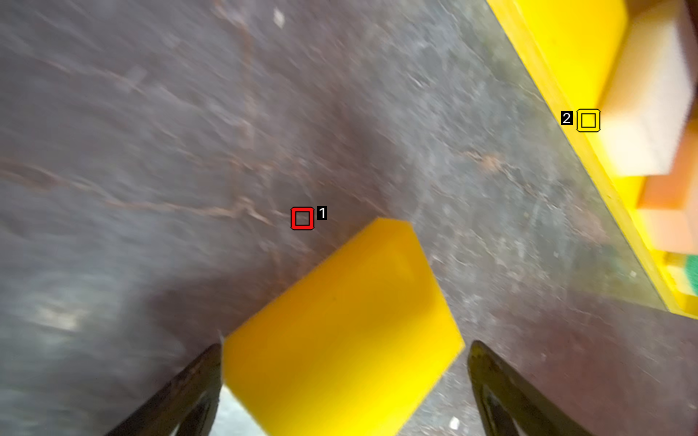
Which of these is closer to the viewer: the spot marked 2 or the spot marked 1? the spot marked 1
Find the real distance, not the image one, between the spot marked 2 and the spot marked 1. approx. 23.1 cm
